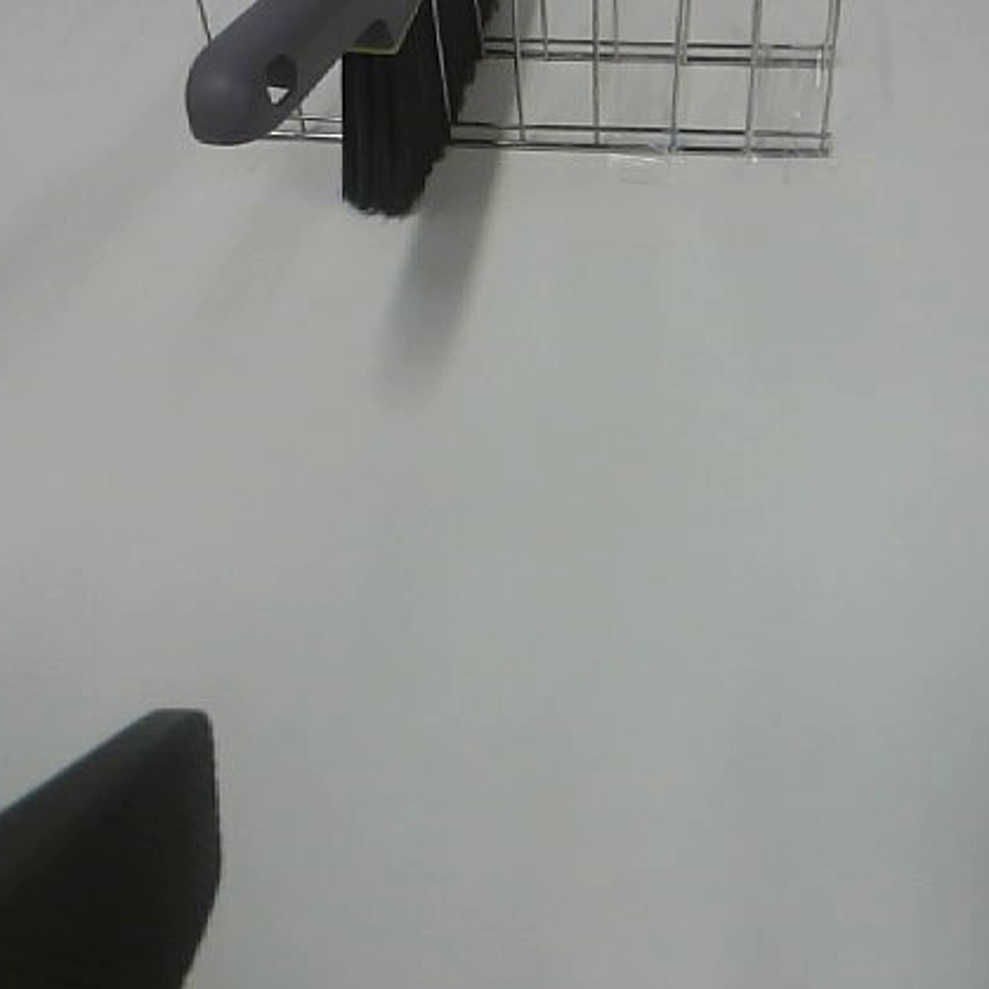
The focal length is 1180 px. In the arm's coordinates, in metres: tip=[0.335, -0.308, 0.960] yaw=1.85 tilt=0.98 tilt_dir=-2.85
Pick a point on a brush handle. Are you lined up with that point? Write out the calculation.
Brush handle: pixel (263, 64)
Going straight down, the gripper lands: below the image
Gap right in the image: about -0.108 m
Gap up in the image: about 0.286 m
Image right, in the arm's axes = (cos(yaw), sin(yaw)) = (cos(1.85), sin(1.85)) = (-0.276, 0.961)
Image up, in the arm's axes = (-sin(yaw), cos(yaw)) = (-0.961, -0.276)
Move = gap right * image right + gap up * image up = -0.108 * (-0.276, 0.961) + 0.286 * (-0.961, -0.276) = (-0.245, -0.183) m
Goal = tip + move = (0.335, -0.308) + (-0.245, -0.183) = (0.090, -0.491) m
Length of the move = sqrt((-0.245)^2 + (-0.183)^2) = 0.306 m
Lined up (within 0.02 m)? 0.306 >= 0.02, so no
